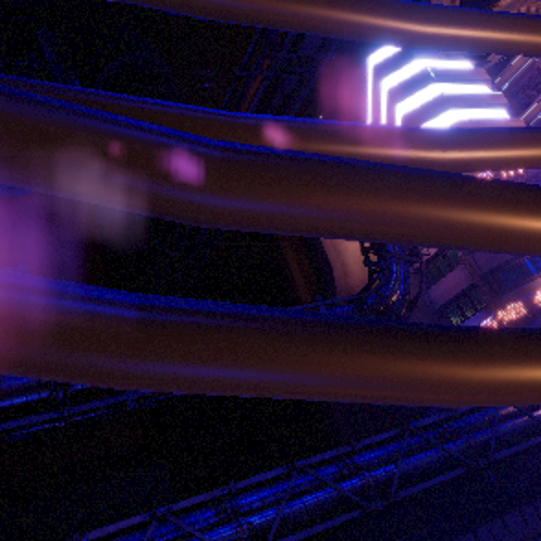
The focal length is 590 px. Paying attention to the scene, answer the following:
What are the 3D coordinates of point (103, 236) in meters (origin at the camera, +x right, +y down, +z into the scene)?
(-15.54, -3.41, 54.45)

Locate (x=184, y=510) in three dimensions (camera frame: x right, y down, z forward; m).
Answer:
(-3.03, 7.95, 22.28)

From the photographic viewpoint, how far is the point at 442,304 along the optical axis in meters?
41.3

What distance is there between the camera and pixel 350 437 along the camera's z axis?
115 feet

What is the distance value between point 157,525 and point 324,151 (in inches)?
846

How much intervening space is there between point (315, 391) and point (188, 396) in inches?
1067

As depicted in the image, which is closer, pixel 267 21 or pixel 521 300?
pixel 267 21

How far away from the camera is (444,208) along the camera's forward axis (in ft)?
3.11

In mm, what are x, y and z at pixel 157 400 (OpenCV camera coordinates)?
(-4781, 5126, 25930)

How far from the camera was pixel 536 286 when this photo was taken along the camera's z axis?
1401 inches

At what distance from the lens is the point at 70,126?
73cm

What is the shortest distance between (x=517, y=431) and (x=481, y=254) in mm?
13544

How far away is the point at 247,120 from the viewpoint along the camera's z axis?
1.32 meters

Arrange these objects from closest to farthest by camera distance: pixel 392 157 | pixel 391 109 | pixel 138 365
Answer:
pixel 138 365, pixel 392 157, pixel 391 109

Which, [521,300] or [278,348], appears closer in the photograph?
[278,348]

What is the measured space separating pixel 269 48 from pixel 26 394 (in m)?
16.4

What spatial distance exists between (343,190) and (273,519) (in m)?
21.7

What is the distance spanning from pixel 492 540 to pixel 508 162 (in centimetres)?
2703

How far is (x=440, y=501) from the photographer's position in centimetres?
2520

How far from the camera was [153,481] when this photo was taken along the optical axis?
32412mm

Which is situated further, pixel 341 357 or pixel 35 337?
pixel 341 357

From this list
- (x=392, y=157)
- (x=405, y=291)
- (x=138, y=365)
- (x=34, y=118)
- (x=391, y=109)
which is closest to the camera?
(x=34, y=118)

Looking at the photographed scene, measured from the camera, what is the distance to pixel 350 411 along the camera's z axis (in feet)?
119
